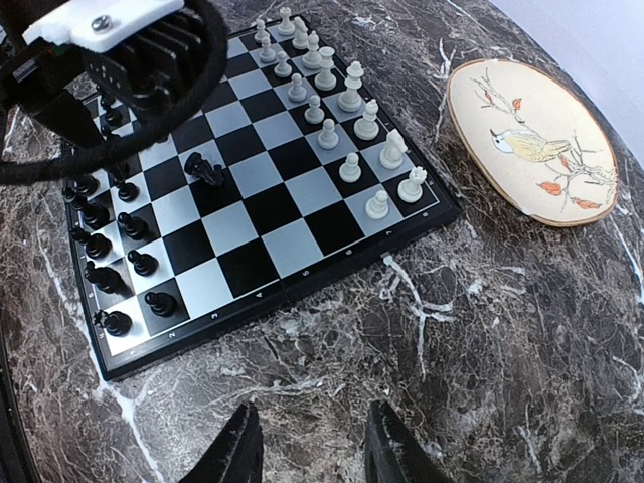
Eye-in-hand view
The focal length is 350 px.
**Question:** how far sideways is the round beige plate at pixel (530, 136) from the tool tip
**Answer:** 20.9 centimetres right, roughly.

**Question:** tcp to the chessboard at pixel (239, 249) along the approach axis, how far
**Answer:** 14.1 centimetres or so.

**Question:** How far apart sideways are the gripper tips and the chessboard at pixel (239, 249), and in what direction?
**Answer:** About 4.9 centimetres left.

